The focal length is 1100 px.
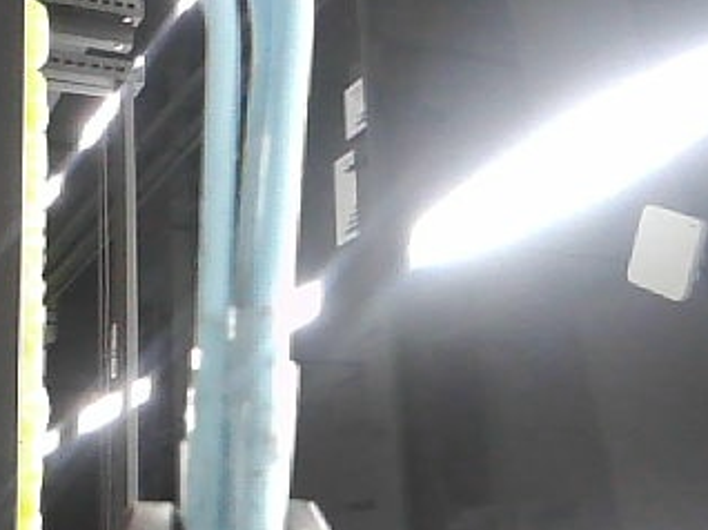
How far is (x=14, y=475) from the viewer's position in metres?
1.32

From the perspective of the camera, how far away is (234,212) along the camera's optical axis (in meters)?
0.10

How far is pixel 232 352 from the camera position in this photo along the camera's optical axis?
9.9 centimetres

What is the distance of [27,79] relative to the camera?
1.44m

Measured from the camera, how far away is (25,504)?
4.212 feet

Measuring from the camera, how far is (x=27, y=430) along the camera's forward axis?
133.6 cm

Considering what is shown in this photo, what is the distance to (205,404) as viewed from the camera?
9.9 centimetres

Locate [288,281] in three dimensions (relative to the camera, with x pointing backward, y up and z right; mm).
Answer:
(-103, -2, -6)

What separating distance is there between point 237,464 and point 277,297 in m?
0.02

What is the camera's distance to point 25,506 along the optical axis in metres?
1.28

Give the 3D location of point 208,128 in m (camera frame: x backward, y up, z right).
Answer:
(-0.103, 0.013, -0.014)

